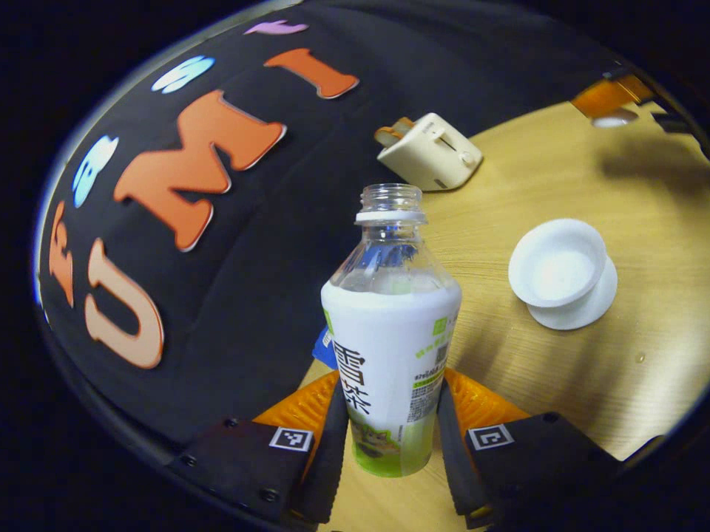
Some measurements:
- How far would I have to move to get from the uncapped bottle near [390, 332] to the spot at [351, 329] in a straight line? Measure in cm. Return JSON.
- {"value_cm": 1.4}
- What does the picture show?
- A gripper holds an open plastic bottle above a wooden table with a white cup and a toy toaster, beside a black cloth with colorful letters.
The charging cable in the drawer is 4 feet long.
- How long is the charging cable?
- The charging cable is 4 feet long.
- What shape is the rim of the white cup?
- The rim of the white cup is round.
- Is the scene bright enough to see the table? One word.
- Yes
